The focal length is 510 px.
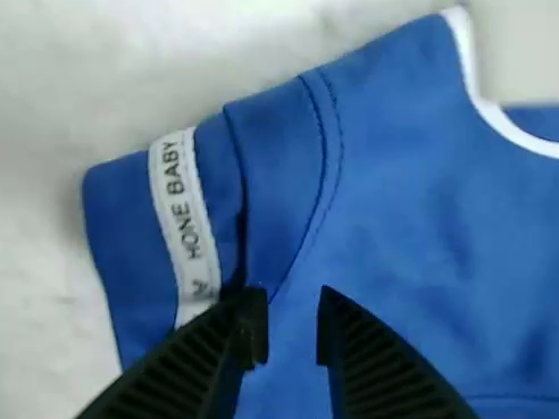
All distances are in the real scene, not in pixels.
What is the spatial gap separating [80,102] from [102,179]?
0.066ft

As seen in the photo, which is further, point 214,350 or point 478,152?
point 478,152

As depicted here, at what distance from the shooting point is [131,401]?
0.09 m

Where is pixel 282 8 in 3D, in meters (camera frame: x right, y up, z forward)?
(0.001, 0.047, 0.122)

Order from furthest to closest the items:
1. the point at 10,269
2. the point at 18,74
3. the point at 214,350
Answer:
the point at 10,269 > the point at 18,74 > the point at 214,350

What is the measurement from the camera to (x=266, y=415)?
18.2cm

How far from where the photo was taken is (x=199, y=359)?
10.4cm

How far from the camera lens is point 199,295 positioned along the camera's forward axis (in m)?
0.14

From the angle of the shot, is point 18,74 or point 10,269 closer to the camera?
point 18,74

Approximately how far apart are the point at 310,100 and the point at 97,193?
6.1 cm

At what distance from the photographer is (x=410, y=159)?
0.14 meters

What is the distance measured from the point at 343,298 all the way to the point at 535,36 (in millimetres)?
79

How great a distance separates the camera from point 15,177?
144 mm

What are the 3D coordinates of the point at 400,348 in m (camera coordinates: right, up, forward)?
(0.025, -0.029, 0.106)

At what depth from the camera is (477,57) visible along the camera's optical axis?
0.420 ft

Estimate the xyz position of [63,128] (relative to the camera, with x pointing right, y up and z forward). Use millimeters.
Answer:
(-57, 21, 137)

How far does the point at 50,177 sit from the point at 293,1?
0.264ft

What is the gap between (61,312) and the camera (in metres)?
0.17

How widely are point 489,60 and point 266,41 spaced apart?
0.06m

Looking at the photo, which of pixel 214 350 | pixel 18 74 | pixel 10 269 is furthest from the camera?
pixel 10 269

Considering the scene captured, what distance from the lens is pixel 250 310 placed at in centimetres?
12.3

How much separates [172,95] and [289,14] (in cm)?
3.5
